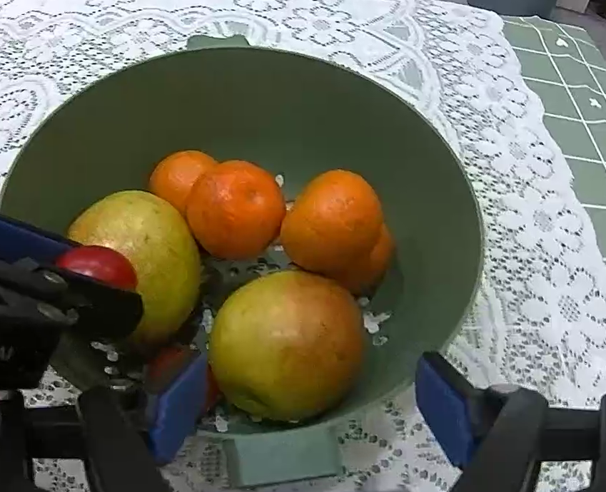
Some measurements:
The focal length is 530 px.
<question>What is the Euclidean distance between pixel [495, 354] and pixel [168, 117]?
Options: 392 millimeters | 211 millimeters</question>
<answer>211 millimeters</answer>
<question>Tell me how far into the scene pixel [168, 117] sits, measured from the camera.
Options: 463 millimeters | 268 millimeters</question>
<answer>268 millimeters</answer>
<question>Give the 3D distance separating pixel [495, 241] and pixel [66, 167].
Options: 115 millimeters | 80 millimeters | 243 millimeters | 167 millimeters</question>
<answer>243 millimeters</answer>
